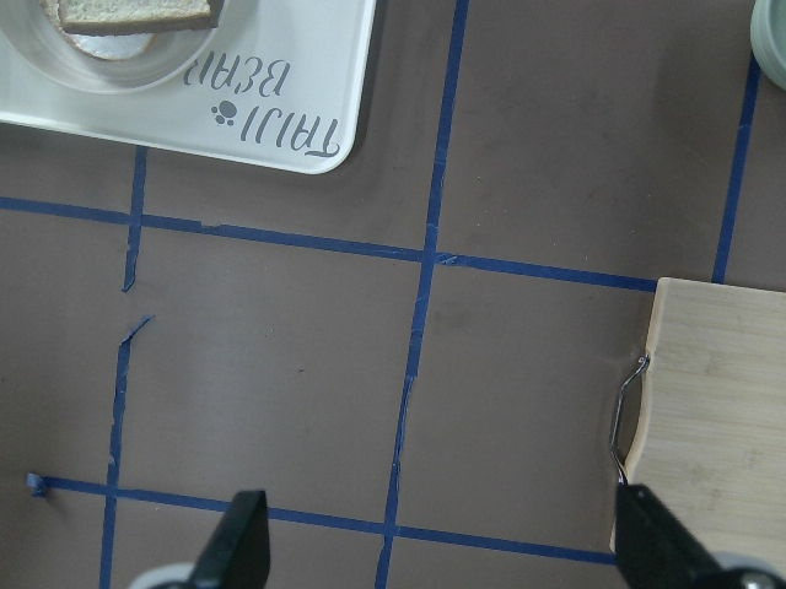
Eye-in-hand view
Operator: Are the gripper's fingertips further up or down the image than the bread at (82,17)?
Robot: down
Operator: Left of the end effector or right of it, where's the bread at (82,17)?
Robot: left
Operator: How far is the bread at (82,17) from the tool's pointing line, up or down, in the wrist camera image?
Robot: 0.226 m up
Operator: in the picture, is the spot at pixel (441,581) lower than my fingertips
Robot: yes
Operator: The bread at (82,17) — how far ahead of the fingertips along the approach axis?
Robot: 0.269 m
